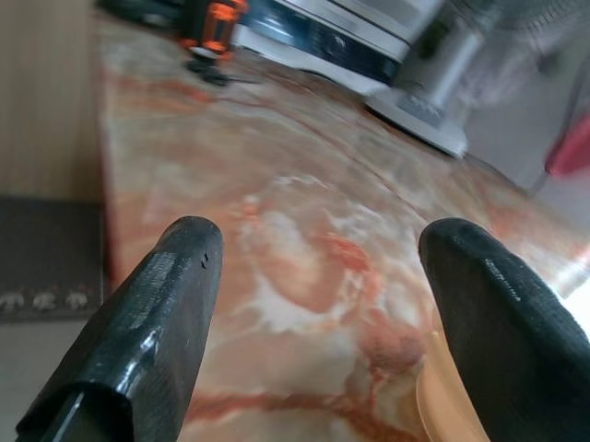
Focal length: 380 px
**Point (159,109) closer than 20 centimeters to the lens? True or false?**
false

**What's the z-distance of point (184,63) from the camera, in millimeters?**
Point (184,63) sits about 502 millimeters away.

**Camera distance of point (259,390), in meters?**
I'd say 0.166 meters.

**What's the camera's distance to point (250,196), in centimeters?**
That's 30.0 centimeters.

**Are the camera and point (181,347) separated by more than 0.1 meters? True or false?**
false

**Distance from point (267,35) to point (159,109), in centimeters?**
Looks like 66.9 centimeters.

